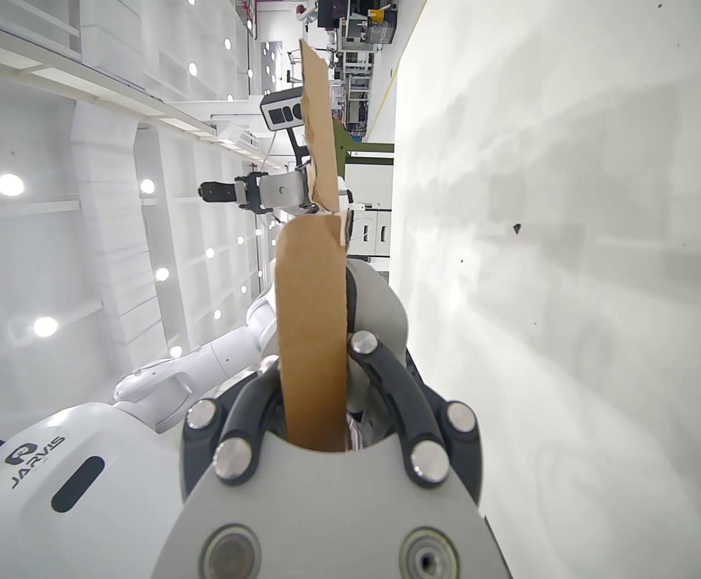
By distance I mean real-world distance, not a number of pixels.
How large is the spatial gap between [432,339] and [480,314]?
14.1cm

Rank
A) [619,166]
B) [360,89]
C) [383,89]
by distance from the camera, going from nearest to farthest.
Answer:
[619,166] → [383,89] → [360,89]

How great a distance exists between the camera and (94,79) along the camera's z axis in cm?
268.4

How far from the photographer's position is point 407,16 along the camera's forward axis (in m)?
2.029

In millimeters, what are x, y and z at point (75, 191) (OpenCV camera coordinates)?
(-3836, -1191, 3306)

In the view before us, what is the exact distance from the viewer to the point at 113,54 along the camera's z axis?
2981mm

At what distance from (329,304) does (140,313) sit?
17.245 ft

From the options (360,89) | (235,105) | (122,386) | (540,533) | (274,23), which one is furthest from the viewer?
(274,23)

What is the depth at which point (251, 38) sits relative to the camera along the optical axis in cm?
514.2

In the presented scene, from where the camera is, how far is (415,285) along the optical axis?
462 millimetres

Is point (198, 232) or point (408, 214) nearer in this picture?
point (408, 214)

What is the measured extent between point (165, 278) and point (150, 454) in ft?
16.874

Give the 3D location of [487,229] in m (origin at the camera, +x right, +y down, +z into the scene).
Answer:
(0.129, -0.044, 0.239)

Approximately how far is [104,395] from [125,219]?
8.823 ft

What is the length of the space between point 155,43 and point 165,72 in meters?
0.402

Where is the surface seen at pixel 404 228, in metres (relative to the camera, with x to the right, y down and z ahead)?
(0.111, -0.098, 0.527)

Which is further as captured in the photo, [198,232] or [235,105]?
[198,232]

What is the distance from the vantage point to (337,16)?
246.5cm

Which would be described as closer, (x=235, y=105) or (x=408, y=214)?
(x=408, y=214)

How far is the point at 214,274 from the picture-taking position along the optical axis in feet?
18.199

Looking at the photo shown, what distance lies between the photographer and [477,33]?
0.778ft

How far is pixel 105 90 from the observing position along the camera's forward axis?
2890mm

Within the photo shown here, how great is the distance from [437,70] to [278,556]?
0.460 metres
